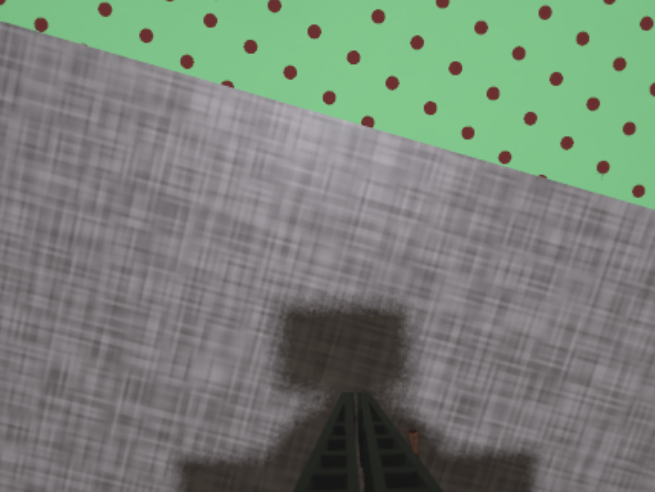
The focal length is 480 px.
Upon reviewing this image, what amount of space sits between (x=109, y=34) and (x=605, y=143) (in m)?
0.196

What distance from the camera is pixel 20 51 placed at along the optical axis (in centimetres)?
18.9

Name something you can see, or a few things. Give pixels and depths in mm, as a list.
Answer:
- bolt [413,440]: 199 mm

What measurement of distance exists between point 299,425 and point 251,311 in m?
0.052

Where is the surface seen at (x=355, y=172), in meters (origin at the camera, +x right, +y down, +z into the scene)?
(0.011, -0.029, 0.190)

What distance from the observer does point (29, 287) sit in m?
0.200

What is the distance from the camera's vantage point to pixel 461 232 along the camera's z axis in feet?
0.629

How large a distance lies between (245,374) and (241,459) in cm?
3.7

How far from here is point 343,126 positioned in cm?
18.8

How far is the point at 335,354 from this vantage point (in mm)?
199

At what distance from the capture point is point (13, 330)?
0.665ft

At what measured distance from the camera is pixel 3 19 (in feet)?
0.623

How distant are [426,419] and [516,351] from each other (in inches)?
1.85

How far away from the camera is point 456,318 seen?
0.196 metres

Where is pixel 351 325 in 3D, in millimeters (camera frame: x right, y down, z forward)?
(10, 33, 198)
